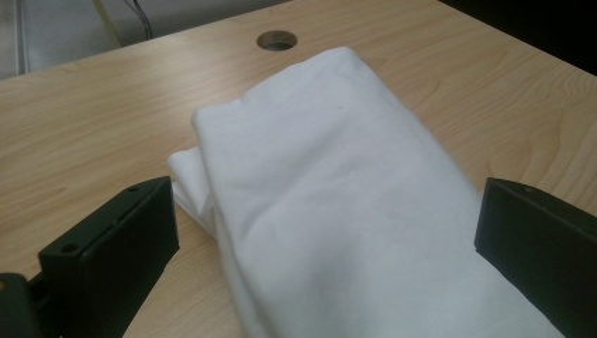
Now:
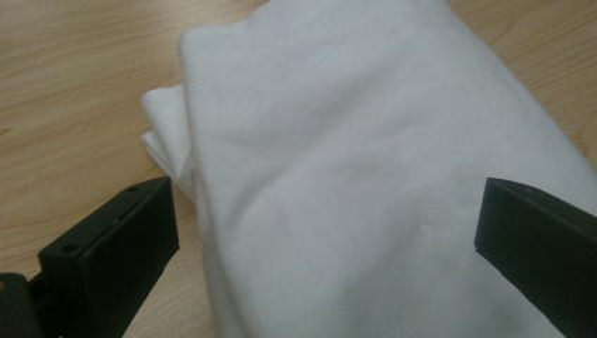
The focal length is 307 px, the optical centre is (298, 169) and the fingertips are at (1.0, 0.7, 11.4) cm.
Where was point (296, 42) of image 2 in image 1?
[276, 116]
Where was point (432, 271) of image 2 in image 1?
[371, 261]
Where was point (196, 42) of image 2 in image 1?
[206, 118]
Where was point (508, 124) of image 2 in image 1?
[417, 163]
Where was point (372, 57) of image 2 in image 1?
[327, 124]
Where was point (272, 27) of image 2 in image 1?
[259, 104]
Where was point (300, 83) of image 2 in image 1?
[281, 145]
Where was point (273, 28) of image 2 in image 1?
[260, 105]
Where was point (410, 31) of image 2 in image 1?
[351, 106]
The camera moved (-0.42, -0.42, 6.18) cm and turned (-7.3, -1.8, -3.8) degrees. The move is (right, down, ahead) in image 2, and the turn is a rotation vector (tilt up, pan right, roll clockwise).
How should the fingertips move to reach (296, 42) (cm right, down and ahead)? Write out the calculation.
In image 1: (276, 116)
Lens distortion: small
Corrected for the turn = (276, 116) rotated by (7.3, 1.8, 3.8) degrees = (290, 74)
Shift in y = 74 - 42 = 32 px
Pixels from centre = 74 - 169 = -95 px
Depth = (focal length × move down - pixels from centre × move ahead) / shift = (307 × (-0.42) - (-95) × 6.18) / 32 = (-128.94 - (-587.1)) / 32 = 458.16 / 32 = 14.3 cm
Right of the camera = (x - centre x) × depth / focal length = (296 - 298) × 14.3 / 307 = -0.1 cm
Down from the camera = (y - centre y) × depth / focal length = (42 - 169) × 14.3 / 307 = -5.9 cm
From the fingertips = (right, down, depth) - fingertips = (-0.1, -5.9, 14.3) - (1.0, 0.7, 11.4) = (-1.1, -6.6, 2.9) cm
If I closed now, would that point be between the fingertips? no
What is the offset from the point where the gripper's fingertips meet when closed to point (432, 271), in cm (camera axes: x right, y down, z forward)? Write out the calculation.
In image 1: (371, 261)
Lens distortion: small
Corrected for the turn = (371, 261) rotated by (7.3, 1.8, 3.8) degrees = (374, 225)
Shift in x = 374 - 432 = -58 px
Pixels from centre = 374 - 298 = 76 px
Depth = (focal length × move right - pixels from centre × move ahead) / shift = (307 × (-0.42) - 76 × 6.18) / (-58) = (-128.94 - 469.68) / (-58) = -598.62 / (-58) = 10.3 cm
Right of the camera = (x - centre x) × depth / focal length = (432 - 298) × 10.3 / 307 = 4.5 cm
Down from the camera = (y - centre y) × depth / focal length = (271 - 169) × 10.3 / 307 = 3.4 cm
From the fingertips = (right, down, depth) - fingertips = (4.5, 3.4, 10.3) - (1.0, 0.7, 11.4) = (3.5, 2.7, -1.1) cm
If I closed now, would that point be between the fingertips? no
